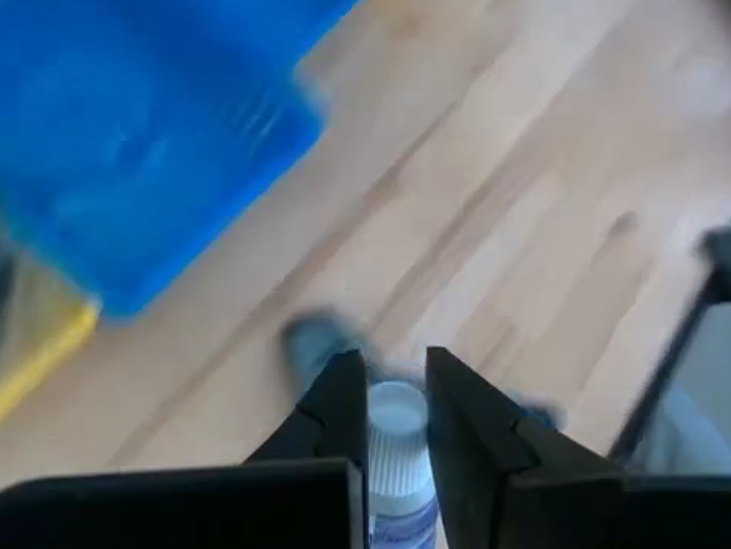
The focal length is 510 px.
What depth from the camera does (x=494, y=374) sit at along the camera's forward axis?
30.0 centimetres

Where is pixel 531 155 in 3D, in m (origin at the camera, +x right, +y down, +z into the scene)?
(0.107, -0.077, 0.331)

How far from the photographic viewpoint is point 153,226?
0.225 m

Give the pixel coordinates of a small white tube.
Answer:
(395, 460)

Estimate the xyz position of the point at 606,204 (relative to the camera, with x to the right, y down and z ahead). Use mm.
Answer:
(167, -49, 355)

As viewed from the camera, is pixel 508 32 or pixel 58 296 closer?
pixel 58 296

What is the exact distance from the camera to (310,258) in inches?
10.20

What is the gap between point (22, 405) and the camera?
0.199 m

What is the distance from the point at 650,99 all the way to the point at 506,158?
0.509 ft

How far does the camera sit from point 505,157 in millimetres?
322

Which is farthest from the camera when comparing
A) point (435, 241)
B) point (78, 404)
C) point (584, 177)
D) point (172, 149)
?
point (584, 177)

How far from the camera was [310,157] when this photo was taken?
26.5cm

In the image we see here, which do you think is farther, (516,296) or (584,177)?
(584,177)

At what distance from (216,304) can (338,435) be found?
182 mm

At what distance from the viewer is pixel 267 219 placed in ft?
0.826

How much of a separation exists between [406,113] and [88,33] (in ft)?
0.544

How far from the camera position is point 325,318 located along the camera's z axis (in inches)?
9.53

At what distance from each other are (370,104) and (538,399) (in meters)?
0.202
